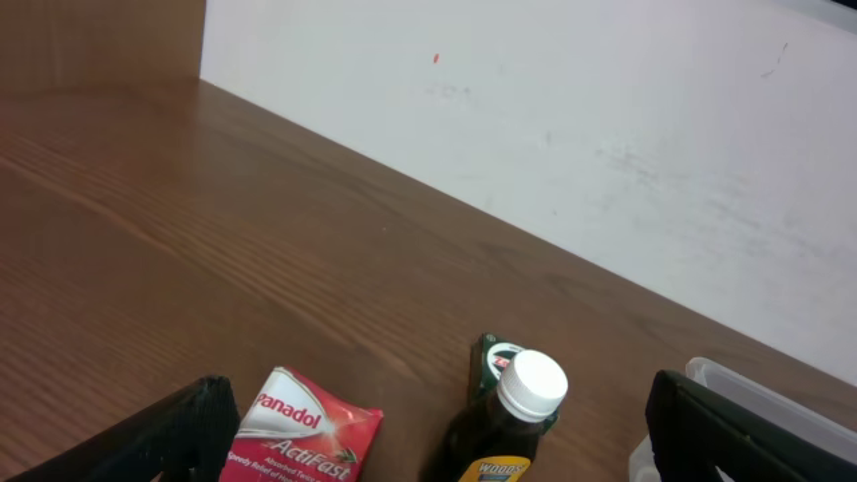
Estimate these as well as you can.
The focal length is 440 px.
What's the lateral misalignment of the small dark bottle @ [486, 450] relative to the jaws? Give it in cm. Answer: 2.8 centimeters right
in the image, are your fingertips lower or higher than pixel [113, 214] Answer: lower
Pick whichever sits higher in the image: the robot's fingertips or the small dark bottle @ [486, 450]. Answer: the robot's fingertips
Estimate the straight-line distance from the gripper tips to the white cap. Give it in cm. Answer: 12.4 centimeters
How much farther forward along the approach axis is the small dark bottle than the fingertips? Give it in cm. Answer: 7.8 centimeters
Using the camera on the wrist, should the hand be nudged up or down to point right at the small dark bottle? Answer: down
